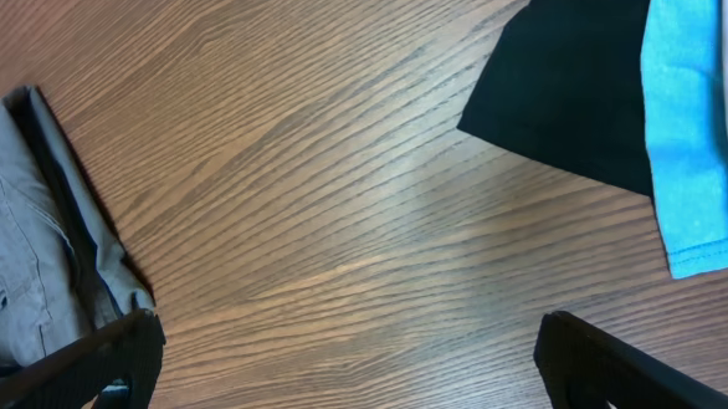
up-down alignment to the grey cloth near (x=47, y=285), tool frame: 190 millimeters down.
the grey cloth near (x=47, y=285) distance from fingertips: 438 millimeters.
